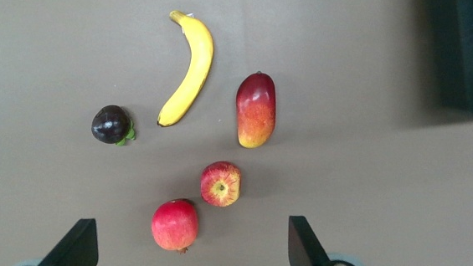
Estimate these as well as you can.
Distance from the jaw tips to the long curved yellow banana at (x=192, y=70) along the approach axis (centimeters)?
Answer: Estimated 37.0 cm.
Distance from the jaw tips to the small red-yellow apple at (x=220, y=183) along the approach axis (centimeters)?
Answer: Estimated 33.8 cm.
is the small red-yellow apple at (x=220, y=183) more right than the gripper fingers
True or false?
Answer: True
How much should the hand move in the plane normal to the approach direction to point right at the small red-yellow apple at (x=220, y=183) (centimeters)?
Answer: Aligning the claw with the small red-yellow apple at (x=220, y=183) in the gripper's own frame takes 1.8 cm right and 9.5 cm down.
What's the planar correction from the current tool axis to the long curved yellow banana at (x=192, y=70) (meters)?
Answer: It's 0.028 m left and 0.081 m up in the gripper's frame.
